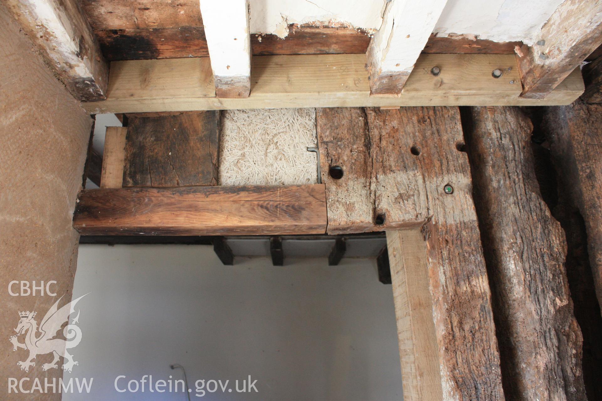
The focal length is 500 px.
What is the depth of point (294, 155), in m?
1.29
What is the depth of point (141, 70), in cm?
126.0
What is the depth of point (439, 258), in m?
1.18
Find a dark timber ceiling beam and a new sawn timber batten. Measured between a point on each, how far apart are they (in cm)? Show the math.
Dark timber ceiling beam: at (202, 211), depth ~ 120.3 cm
New sawn timber batten: at (324, 83), depth ~ 123.4 cm
Gap in the image plane ~ 42.8 cm
Depth gap = 123.4 - 120.3 = 3.1 cm
Distance = sqrt(gap in the image plane**2 + depth gap**2) = sqrt(42.8**2 + 3.1**2) = 42.9 cm
